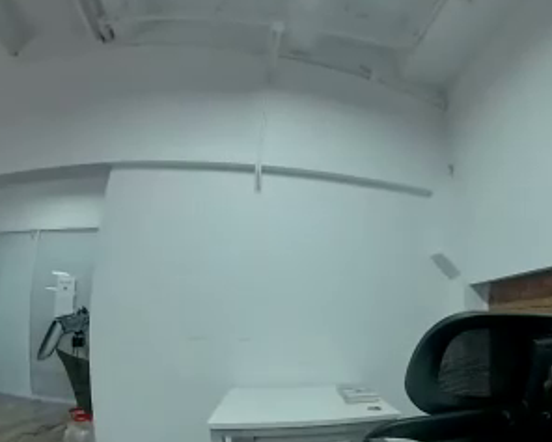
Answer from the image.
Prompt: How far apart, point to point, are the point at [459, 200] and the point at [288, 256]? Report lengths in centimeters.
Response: 135 centimeters

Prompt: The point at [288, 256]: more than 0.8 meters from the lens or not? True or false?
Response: true

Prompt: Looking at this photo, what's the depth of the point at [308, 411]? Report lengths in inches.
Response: 42 inches

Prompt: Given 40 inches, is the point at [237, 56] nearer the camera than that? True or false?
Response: false

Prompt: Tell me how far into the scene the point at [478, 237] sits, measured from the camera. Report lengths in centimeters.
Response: 158 centimeters

